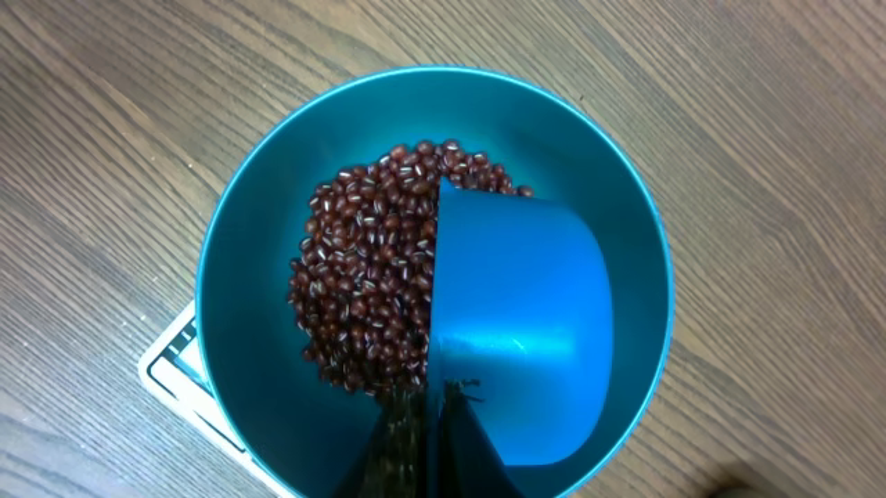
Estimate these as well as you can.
Up-down offset from the TCP line to the small blue scoop at pixel (521, 306), per the wrist camera in centimetres? Leave out the unit. Use signs: + is up. Answer: 1.7
Given the gripper's current pointing direction, how far ahead of the fingertips is the bowl at pixel (302, 423) in centimetres? Leave out the unit. Answer: 6.3
From fingertips to the scale at pixel (170, 364), what's the distance in centimetres? Leave out the unit. Answer: 19.8
Sideways move to line up with the bowl at pixel (302, 423), please. In centimetres, please. Leave out the unit. Use signs: + is right. Answer: -5.6
Compute the lateral displacement of the small blue scoop at pixel (521, 306) from the center of the fingertips. In centimetres, please. Leave out the unit. Count right as positive. Answer: 1.8
Please report the distance between the lens and the small blue scoop at pixel (521, 306). In centimetres, please. Leave out the unit. Answer: 10.0
